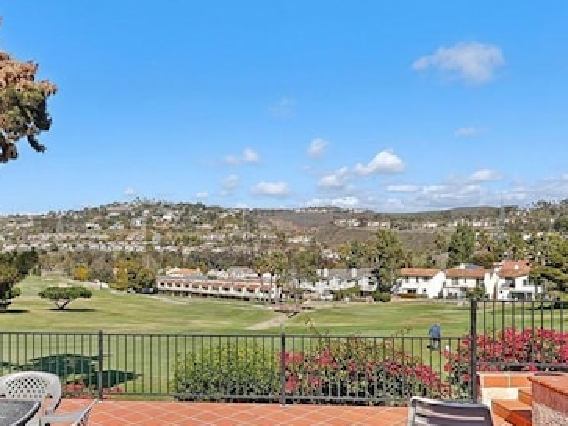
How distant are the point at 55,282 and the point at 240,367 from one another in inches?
1471

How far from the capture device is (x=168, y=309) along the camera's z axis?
3798 centimetres

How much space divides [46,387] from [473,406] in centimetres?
315

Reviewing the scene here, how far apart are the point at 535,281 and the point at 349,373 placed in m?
34.4

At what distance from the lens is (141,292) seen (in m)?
48.7

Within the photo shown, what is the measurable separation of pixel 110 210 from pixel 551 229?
2082 inches

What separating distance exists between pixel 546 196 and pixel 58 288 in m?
63.5

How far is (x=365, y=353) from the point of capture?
7.37m

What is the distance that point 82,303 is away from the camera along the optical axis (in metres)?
37.1

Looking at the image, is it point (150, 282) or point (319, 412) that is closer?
point (319, 412)

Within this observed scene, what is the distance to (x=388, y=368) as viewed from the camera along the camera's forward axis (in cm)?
715

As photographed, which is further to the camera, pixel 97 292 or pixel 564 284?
pixel 97 292

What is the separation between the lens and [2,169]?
7.17 m

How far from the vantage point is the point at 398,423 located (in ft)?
19.2

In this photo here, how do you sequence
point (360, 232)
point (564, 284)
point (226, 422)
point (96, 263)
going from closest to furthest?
point (226, 422)
point (564, 284)
point (96, 263)
point (360, 232)

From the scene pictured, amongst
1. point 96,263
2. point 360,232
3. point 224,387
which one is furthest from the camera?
point 360,232

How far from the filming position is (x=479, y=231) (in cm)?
6232

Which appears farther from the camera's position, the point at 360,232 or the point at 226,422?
the point at 360,232

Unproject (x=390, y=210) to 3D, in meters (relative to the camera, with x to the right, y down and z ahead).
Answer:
(13.65, -0.05, 74.19)

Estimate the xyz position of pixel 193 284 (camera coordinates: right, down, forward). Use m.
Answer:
(-8.25, 6.50, 48.01)

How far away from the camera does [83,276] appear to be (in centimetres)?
4857

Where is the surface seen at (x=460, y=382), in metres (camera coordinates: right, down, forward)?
(2.25, 2.21, 7.21)

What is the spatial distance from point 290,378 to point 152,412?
2046 mm
